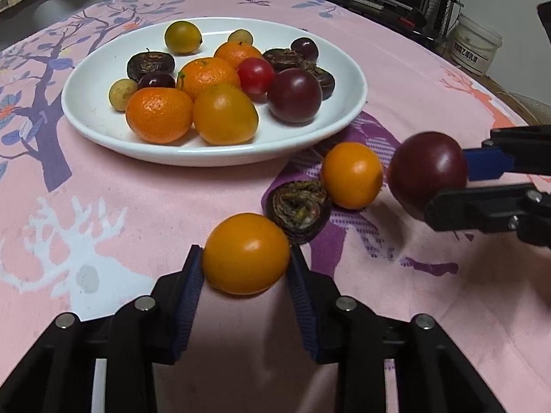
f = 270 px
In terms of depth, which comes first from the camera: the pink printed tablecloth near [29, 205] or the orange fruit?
The orange fruit
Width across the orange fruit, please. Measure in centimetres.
~3.6 cm
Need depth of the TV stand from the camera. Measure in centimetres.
~88.4 cm
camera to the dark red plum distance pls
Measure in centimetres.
~9.1 cm
